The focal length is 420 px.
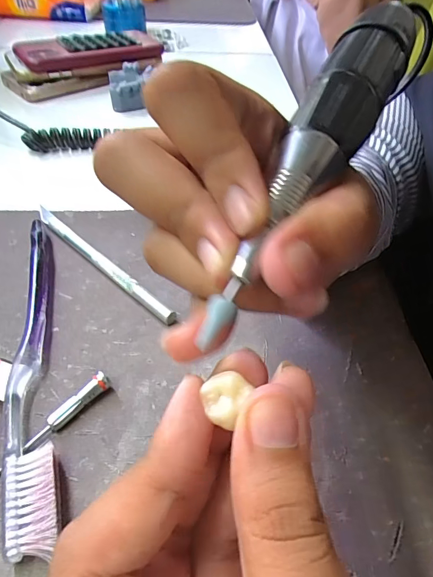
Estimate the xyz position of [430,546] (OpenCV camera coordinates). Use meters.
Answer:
(0.078, 0.094, 0.153)

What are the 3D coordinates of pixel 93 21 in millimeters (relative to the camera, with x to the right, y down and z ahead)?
(-179, -390, 606)

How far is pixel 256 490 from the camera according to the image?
0.261 ft

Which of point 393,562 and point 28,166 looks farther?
point 28,166

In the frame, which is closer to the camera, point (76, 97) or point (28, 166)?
point (28, 166)

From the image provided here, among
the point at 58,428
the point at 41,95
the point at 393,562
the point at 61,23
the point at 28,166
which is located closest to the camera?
the point at 393,562

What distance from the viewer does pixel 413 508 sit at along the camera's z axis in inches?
6.36

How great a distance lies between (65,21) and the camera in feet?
1.986

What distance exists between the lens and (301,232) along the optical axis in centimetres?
9.9

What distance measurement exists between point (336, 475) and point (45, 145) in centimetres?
32.1

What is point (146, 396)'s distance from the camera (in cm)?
19.1

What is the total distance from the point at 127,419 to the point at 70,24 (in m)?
0.636

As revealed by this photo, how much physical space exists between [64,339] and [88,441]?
5.8cm

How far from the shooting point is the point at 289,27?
0.823 meters

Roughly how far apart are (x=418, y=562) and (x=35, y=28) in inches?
29.40

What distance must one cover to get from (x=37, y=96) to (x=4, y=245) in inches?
8.79

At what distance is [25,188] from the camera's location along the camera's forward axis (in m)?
0.364

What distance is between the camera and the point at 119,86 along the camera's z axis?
394mm

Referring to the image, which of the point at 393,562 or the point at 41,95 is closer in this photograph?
the point at 393,562

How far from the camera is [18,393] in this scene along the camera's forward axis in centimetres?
18.4

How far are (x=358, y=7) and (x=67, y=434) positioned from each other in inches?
36.52

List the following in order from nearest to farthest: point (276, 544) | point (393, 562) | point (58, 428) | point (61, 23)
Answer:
point (276, 544)
point (393, 562)
point (58, 428)
point (61, 23)

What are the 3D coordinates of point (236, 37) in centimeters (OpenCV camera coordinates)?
(3.3, -40.7, 67.3)
